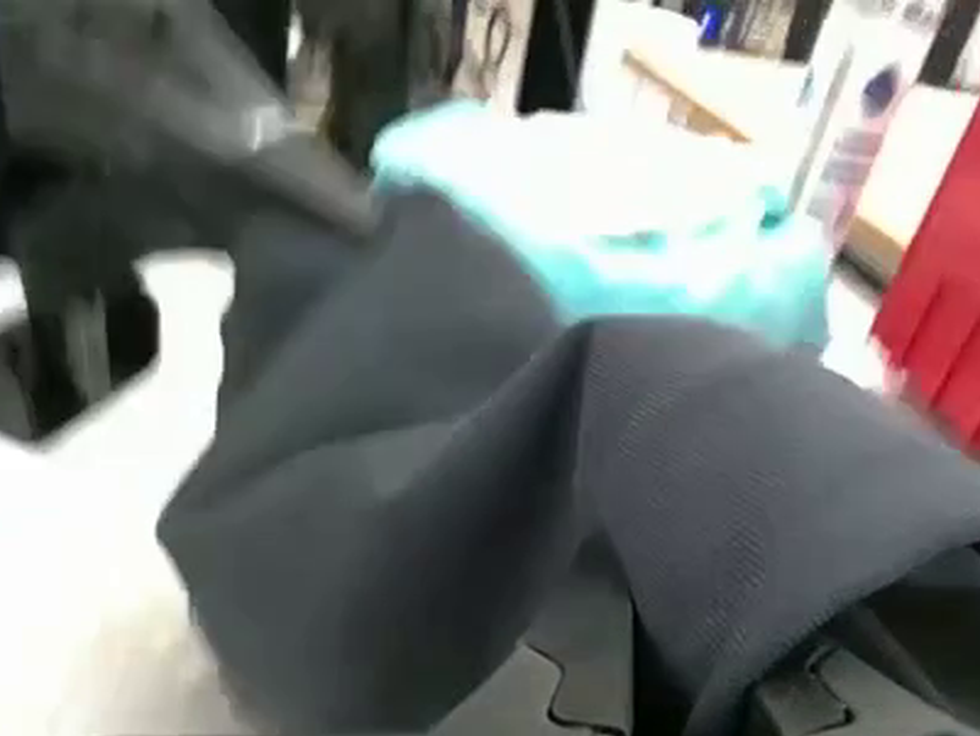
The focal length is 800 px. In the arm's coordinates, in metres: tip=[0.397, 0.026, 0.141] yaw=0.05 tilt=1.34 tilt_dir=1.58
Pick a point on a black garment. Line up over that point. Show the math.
Black garment: at (595, 490)
Where the gripper would land: (650, 579)
Gap right in the picture ≈ -0.011 m
Gap up in the picture ≈ -0.004 m
Picture right, in the arm's axes = (cos(yaw), sin(yaw)) = (cos(0.05), sin(0.05)) = (0.999, 0.050)
Picture up, in the arm's axes = (-sin(yaw), cos(yaw)) = (-0.050, 0.999)
Move = gap right × picture right + gap up × picture up = -0.011 × (0.999, 0.050) + (-0.004) × (-0.050, 0.999) = (-0.011, -0.005) m
Goal = tip + move = (0.397, 0.026) + (-0.011, -0.005) = (0.386, 0.021) m
Length of the move = √((-0.011)² + (-0.005)²) = 0.012 m
Lined up to begin with (within 0.02 m)? 0.012 < 0.02, so yes
